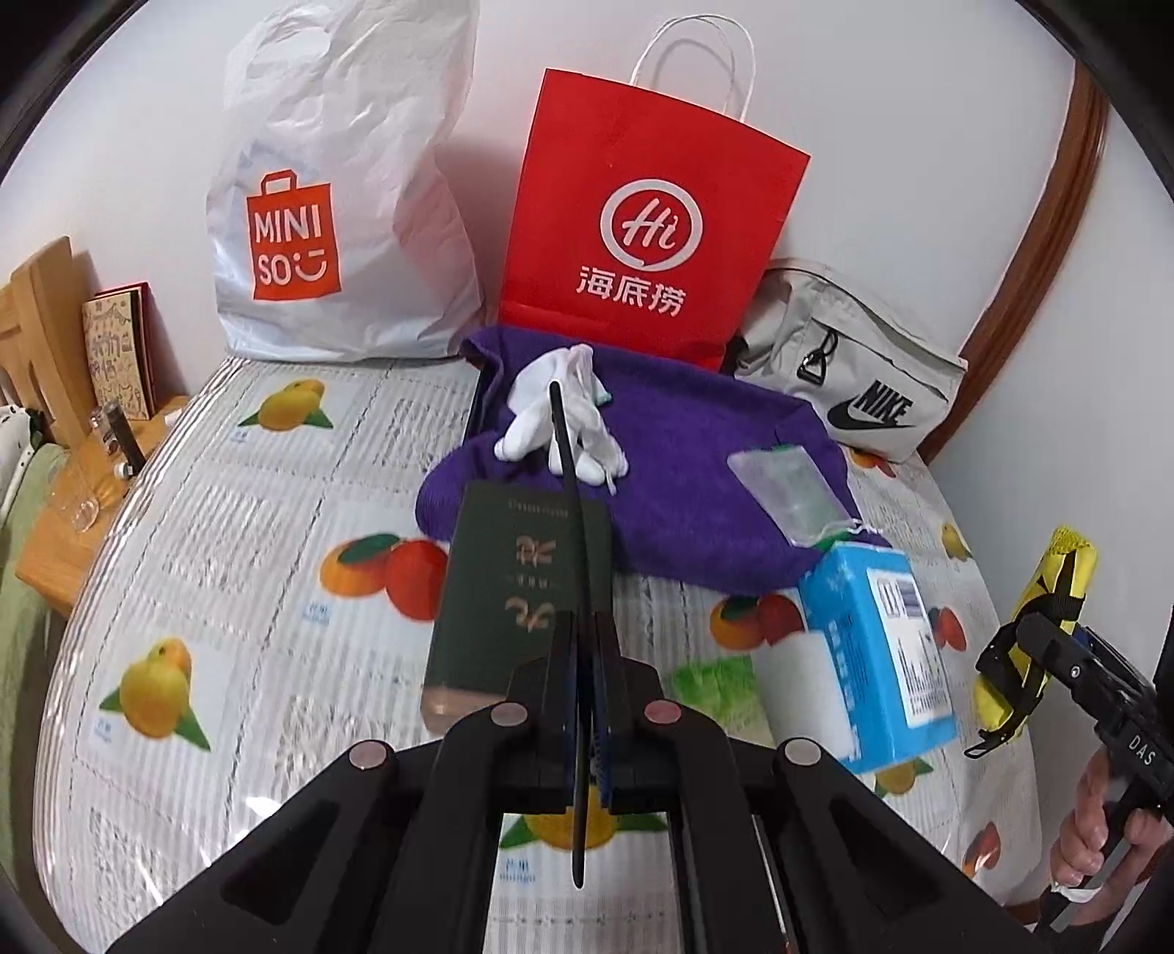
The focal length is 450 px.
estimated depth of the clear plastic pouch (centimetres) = 37.0
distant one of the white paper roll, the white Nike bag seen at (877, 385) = white Nike bag
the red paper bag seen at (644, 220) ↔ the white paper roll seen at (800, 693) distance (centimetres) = 36.1
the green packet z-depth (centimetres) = 22.1
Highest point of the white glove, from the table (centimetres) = 5.8
